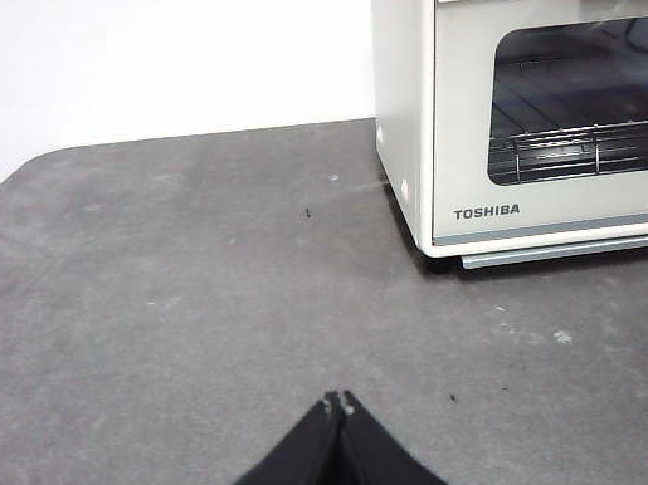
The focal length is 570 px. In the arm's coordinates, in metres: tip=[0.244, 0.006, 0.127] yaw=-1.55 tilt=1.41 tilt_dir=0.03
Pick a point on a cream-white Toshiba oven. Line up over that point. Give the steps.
Cream-white Toshiba oven: at (486, 131)
Going straight down, the gripper lands: below the image
Offset right in the image ≈ 0.086 m
Offset up in the image ≈ 0.243 m
Image right, in the arm's axes = (cos(yaw), sin(yaw)) = (cos(-1.55), sin(-1.55)) = (0.021, -1.000)
Image up, in the arm's axes = (-sin(yaw), cos(yaw)) = (1.000, 0.021)
Move = offset right · image right + offset up · image up = 0.086 · (0.021, -1.000) + 0.243 · (1.000, 0.021) = (0.245, -0.081) m
Goal = tip + move = (0.244, 0.006) + (0.245, -0.081) = (0.489, -0.075) m
Length of the move = √(0.245² + (-0.081)²) = 0.258 m
Lined up already (within 0.02 m)? 0.258 ≥ 0.02, so no
